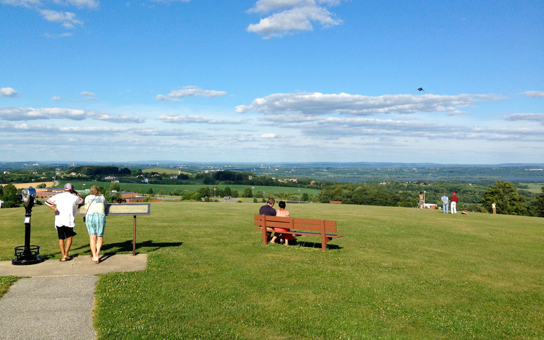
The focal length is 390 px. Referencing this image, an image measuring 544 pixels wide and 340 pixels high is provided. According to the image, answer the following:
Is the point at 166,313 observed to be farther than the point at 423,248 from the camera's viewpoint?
No

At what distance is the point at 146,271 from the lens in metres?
9.19

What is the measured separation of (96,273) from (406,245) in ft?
33.1

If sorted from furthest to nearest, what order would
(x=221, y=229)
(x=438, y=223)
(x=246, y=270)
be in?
1. (x=438, y=223)
2. (x=221, y=229)
3. (x=246, y=270)

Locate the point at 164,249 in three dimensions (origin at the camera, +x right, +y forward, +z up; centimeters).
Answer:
(-329, 1185, -242)

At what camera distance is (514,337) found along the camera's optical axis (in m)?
5.98

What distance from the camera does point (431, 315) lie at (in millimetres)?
6887

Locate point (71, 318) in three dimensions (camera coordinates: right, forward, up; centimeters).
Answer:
(-318, 616, -236)

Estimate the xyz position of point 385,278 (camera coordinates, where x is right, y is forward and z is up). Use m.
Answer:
(2.67, 9.12, -2.55)

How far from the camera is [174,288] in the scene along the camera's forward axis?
312 inches

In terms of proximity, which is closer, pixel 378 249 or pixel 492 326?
pixel 492 326

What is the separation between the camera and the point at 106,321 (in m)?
6.06

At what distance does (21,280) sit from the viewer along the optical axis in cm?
812

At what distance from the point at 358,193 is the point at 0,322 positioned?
62.9m

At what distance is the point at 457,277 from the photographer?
9406 millimetres

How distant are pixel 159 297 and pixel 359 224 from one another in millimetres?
14159

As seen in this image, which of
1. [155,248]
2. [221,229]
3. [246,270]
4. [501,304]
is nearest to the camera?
[501,304]

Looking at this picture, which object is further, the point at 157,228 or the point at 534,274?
the point at 157,228

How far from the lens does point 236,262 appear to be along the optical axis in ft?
33.6

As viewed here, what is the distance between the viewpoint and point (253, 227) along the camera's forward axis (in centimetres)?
1784

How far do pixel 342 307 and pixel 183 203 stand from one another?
87.6ft

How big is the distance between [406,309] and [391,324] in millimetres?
868

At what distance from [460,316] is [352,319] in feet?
6.47
